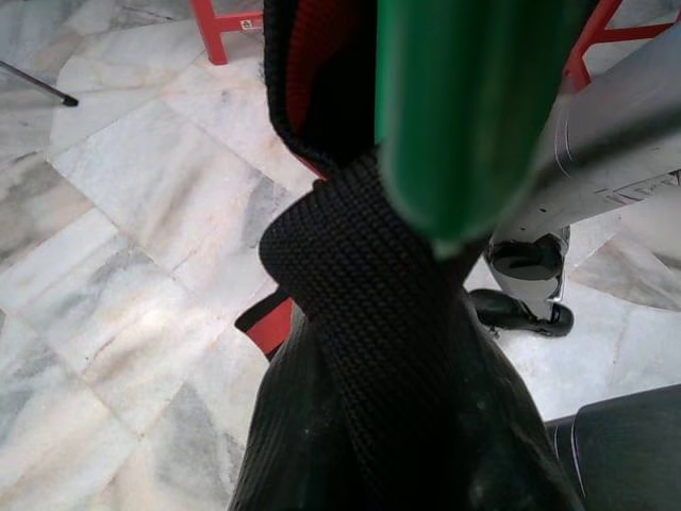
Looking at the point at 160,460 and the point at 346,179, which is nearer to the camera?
the point at 346,179

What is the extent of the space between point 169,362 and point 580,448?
769 millimetres

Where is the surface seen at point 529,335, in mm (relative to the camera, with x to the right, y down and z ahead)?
(343, 149, 783)

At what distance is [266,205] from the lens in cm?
96.8

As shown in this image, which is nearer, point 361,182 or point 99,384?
point 361,182

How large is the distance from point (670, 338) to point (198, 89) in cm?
118.9

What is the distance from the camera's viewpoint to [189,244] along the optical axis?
946mm

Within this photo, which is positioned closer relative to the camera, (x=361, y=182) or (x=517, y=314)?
(x=361, y=182)

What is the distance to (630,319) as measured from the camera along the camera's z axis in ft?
2.54

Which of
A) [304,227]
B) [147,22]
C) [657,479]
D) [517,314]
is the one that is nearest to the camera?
[304,227]

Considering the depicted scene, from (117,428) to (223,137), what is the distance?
2.227ft

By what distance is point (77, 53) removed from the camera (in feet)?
4.04

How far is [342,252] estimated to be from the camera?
5.8 cm

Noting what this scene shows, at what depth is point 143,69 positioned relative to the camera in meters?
1.18

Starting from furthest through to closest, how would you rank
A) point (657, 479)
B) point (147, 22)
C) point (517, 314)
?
point (147, 22) → point (517, 314) → point (657, 479)

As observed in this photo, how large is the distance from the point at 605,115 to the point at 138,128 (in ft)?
3.61

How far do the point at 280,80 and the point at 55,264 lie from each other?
109.6 centimetres

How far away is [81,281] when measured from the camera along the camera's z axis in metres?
0.94

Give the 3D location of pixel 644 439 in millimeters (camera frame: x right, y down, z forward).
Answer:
(156, 95, 220)

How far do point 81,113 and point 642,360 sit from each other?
1395mm

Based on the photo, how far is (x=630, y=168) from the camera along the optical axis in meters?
0.28

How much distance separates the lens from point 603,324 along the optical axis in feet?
2.55

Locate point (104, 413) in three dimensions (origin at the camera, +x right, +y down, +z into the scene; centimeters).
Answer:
(-45.6, 30.5, 82.0)
